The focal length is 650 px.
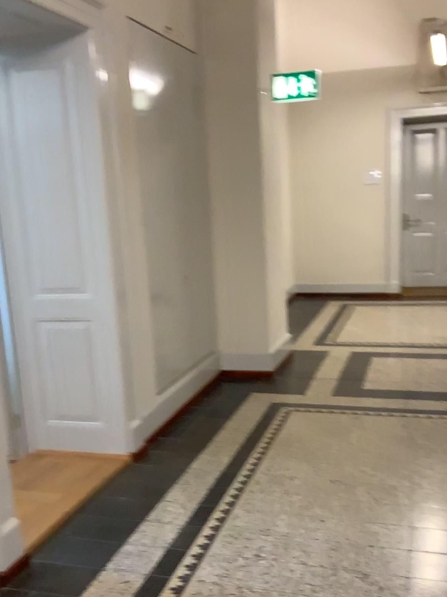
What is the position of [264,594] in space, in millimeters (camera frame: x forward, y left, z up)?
(2404, -154, -1112)

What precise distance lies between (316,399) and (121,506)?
73.8 inches

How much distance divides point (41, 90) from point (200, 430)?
2200 millimetres

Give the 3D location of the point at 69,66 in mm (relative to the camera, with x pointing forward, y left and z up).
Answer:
(3437, 794, 1193)

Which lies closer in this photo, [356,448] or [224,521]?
[224,521]

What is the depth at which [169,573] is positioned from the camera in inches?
102

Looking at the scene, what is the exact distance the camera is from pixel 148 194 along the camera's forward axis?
13.6ft

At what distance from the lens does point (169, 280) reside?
177 inches

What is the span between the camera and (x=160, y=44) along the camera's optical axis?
4.37m

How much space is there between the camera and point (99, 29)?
11.4 ft

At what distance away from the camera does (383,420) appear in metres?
4.14

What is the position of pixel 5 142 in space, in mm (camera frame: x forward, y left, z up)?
(3634, 1192, 849)

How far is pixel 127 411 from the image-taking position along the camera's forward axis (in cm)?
373

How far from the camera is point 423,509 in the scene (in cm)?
298

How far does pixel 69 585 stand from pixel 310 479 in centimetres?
136

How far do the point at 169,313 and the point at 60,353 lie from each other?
0.95 meters

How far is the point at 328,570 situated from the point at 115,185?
7.37ft

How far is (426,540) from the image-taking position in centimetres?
272

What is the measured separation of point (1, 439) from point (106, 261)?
1.18 meters
